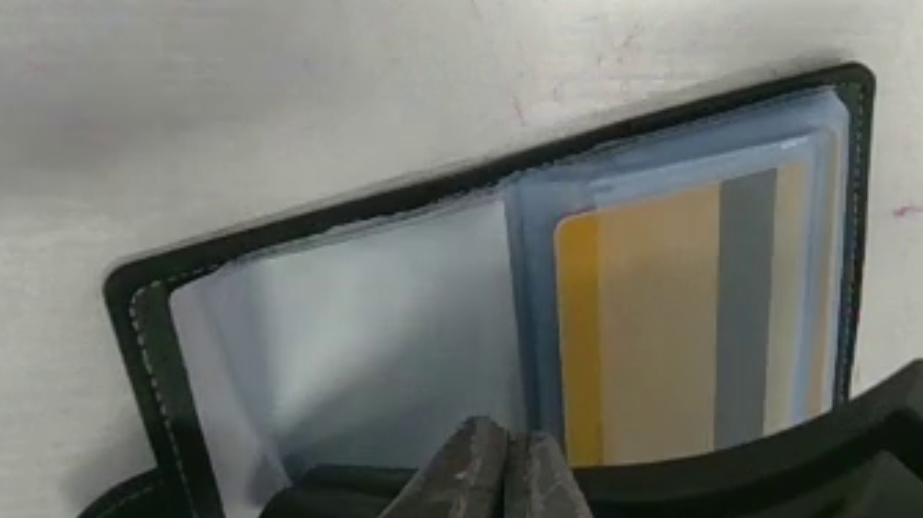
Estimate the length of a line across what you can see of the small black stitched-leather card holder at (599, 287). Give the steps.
Actual size ≈ 15.8 cm
Edge pixels: (158, 453), (867, 195)
Size in pixels = sqrt((867 - 158)^2 + (453 - 195)^2) = 754 px
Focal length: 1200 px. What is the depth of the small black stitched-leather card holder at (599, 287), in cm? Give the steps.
Depth = focal length * actual size / size in pixels = 1200 * 15.8 / 754 = 25.1 cm
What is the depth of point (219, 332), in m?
0.21
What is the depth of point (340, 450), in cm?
23.8
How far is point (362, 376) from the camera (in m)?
0.23
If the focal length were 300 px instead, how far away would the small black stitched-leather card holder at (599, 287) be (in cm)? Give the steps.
Depth = focal length * actual size / size in pixels = 300 * 15.8 / 754 = 6.3 cm
